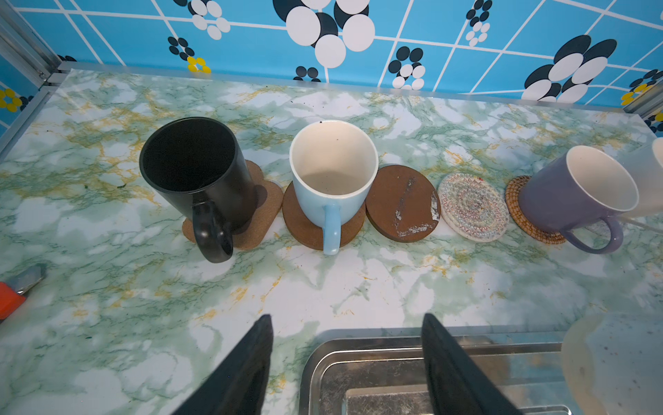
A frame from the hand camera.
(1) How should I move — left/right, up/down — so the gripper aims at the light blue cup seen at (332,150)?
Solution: That's 1.1cm to the left and 1.1cm up.
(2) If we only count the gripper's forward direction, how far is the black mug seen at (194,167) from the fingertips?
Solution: 18.6cm along the approach axis.
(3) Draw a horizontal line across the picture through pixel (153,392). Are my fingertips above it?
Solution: Yes.
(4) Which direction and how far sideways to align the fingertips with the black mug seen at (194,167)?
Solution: Should be 16.8cm to the left.
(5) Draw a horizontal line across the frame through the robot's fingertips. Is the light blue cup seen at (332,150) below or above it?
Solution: The light blue cup seen at (332,150) appears above the robot's fingertips in the frame.
